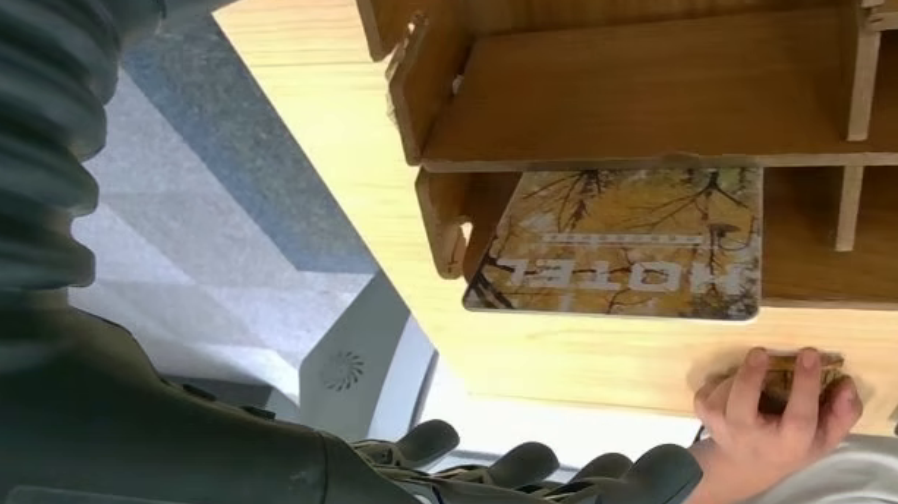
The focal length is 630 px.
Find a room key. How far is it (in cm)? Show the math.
Pixel: (621, 242)
Endpoints: (491, 242), (761, 242)
Size in pixels = 761 − 491 = 270 px
True size ≈ 5.5 cm
Depth = focal length × true size / size in pixels = 630 × 5.5 / 270 = 12.8 cm
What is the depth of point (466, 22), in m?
0.185
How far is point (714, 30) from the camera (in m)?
0.165
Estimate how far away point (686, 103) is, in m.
0.152
